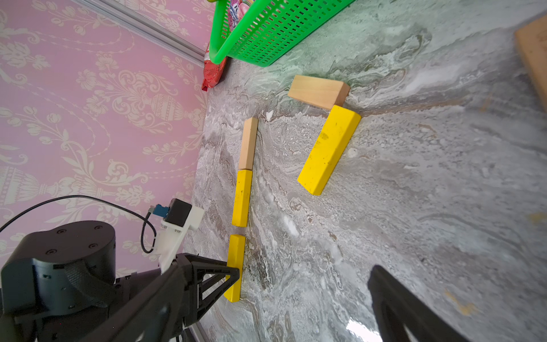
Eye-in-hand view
Let me know the depth of the surface at (350, 330).
16.8 cm

Quick sanity check: the wood stem block at pixel (248, 143) more than 60 cm out from the camera? (Y/N)
N

I'm trying to tell which is farther from the camera, the slanted wood block at pixel (318, 91) or the green basket at pixel (267, 35).
The green basket

I want to know how far the surface at (469, 290) is from the camera.
11.8 cm

How far is the surface at (189, 162) from where the picture was taken?
66.7 cm

For this image, determine the depth of the surface at (467, 62).
13.8 cm

